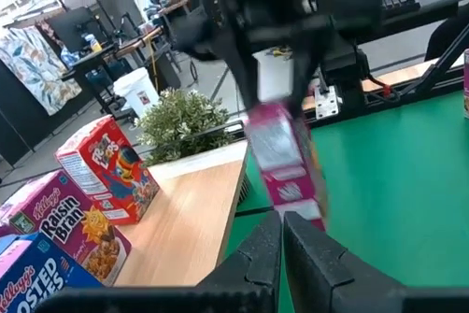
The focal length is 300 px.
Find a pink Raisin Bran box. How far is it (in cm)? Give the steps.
Pixel: (49, 206)
Endpoints: (8, 199), (130, 244)
Size in the image = sqrt((130 - 8)^2 + (244 - 199)^2) = 130 px
Physical size: about 12.7 cm
Distance = focal length * physical size / size in the image = 300 * 12.7 / 130 = 29.3 cm
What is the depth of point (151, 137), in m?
0.49
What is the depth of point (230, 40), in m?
0.27
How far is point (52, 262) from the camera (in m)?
0.21
